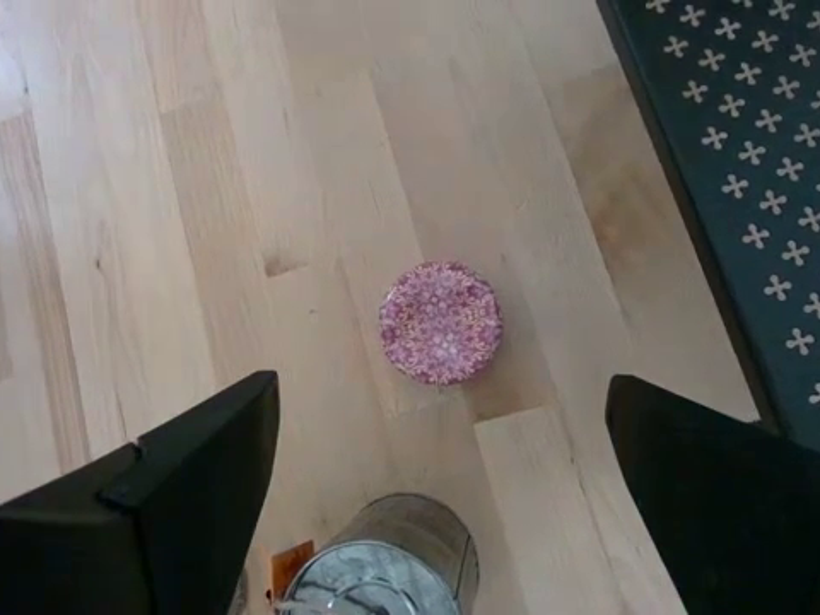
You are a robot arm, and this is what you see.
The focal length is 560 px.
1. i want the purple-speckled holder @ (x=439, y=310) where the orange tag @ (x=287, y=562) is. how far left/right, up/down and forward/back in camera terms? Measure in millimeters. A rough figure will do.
69 left; 110 down; 35 back
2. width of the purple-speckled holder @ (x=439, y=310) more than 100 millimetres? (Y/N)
N
